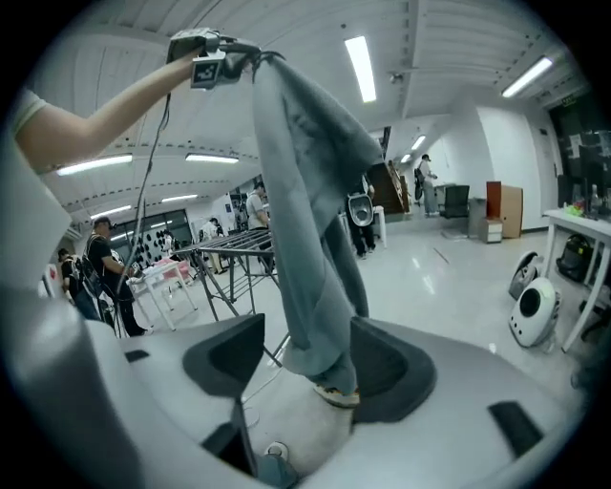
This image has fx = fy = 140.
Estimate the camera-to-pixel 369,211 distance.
around 1.96 m

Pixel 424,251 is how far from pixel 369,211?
around 1.14 m

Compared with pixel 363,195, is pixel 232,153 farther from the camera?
yes

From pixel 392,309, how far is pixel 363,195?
around 1.54 m

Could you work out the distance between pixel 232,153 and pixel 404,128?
around 4.63 m

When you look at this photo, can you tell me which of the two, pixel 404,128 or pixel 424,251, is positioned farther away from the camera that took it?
pixel 404,128

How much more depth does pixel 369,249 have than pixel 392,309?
around 1.38 m

